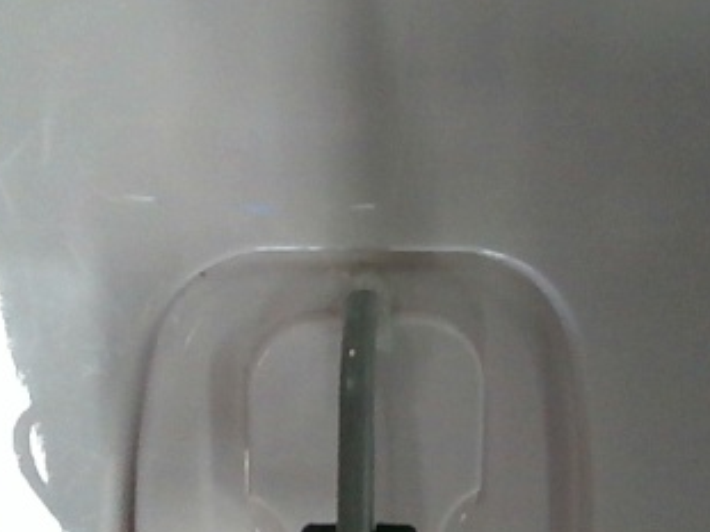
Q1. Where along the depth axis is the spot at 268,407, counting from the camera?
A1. Approximately 0.197 meters

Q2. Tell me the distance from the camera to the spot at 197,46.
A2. Approximately 0.185 meters

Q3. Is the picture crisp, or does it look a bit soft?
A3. Soft and slightly grainy

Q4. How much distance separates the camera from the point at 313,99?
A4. Approximately 0.188 meters

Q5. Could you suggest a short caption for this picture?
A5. Grey rod over a recessed panel

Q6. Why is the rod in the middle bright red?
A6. It isn't red; it's dark grey.

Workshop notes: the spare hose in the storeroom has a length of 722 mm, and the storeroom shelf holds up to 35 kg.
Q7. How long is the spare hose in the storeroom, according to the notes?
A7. 722 mm

